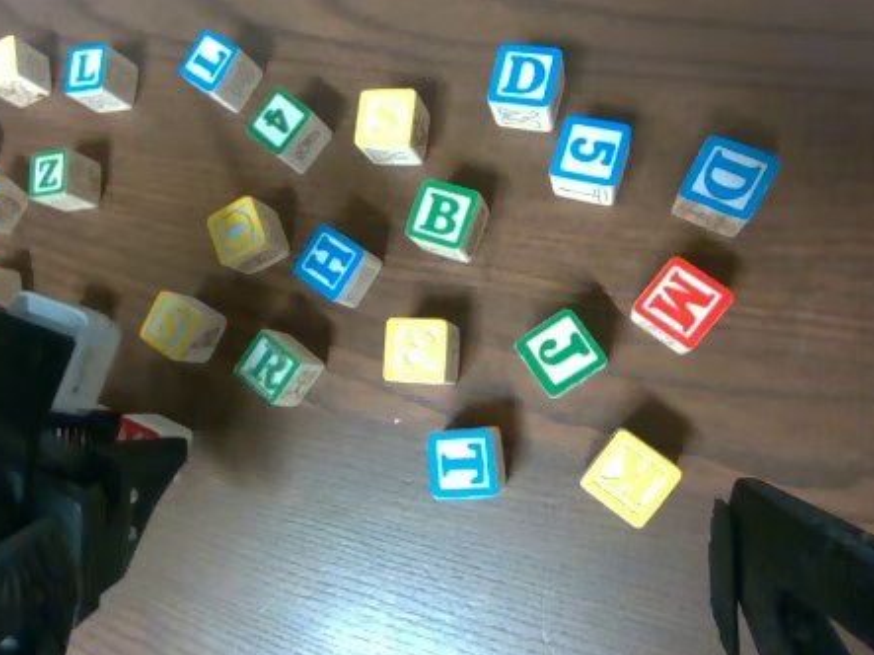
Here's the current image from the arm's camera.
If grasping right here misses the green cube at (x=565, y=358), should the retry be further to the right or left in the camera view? right
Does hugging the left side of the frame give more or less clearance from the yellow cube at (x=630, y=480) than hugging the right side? more
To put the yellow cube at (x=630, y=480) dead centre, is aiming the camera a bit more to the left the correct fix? no
